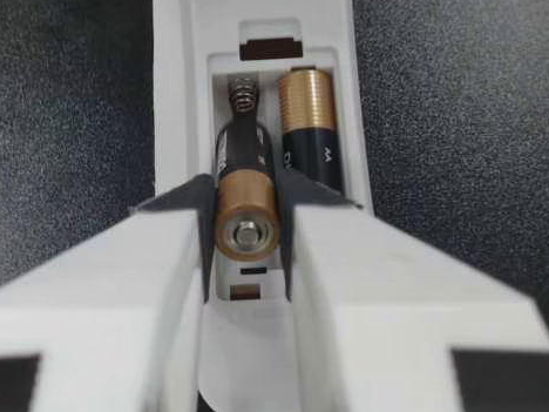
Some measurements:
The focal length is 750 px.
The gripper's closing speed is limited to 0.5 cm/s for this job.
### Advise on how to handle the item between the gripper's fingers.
Grip it gently by its sides.

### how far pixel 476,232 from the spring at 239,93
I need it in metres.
About 0.073 m

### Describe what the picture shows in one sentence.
A gripper holds a black and copper-coloured battery over the open compartment of a white device, where another battery already sits, on a dark speckled surface.

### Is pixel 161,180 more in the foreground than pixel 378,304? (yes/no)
No

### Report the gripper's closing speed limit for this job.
The gripper's closing speed is limited to 0.5 cm/s.

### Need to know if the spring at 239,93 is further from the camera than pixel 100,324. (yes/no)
Yes

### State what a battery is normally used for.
Powering electronic devices.

